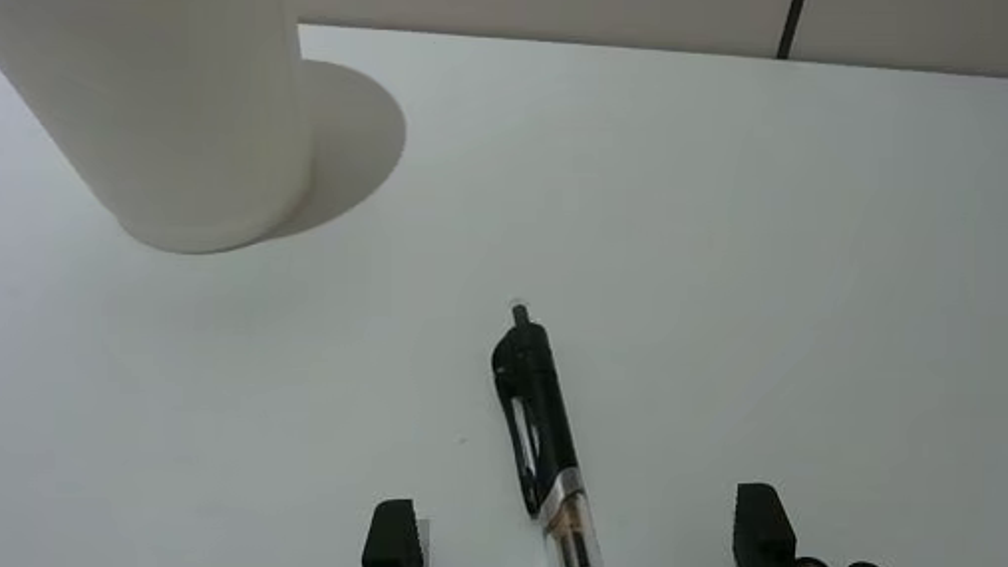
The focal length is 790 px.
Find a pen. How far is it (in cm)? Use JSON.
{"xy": [525, 373], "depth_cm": 20.3}
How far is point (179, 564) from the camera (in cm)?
18.8
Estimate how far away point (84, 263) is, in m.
0.236
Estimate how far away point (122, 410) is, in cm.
20.9
